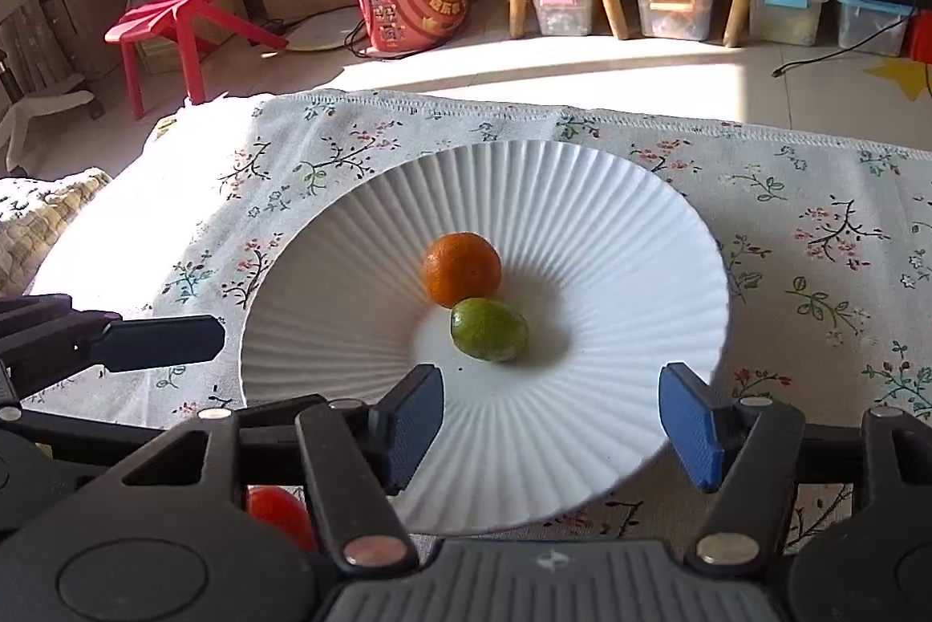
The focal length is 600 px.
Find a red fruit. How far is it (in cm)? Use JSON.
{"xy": [279, 511], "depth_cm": 19.7}
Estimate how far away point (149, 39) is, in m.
1.341
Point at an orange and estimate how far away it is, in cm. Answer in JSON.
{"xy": [461, 269], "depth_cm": 26.7}
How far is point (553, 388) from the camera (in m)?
0.245
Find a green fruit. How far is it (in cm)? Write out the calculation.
Pixel: (489, 328)
Opposite edges: (450, 328), (528, 333)
Apparent size = sqrt((528 - 450)^2 + (333 - 328)^2) = 78 px
Physical size ≈ 3.4 cm
Depth = focal length * physical size / apparent size = 600 * 3.4 / 78 = 26.2 cm
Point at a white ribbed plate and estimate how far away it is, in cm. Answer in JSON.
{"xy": [595, 214], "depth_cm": 29.3}
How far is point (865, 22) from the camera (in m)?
1.028
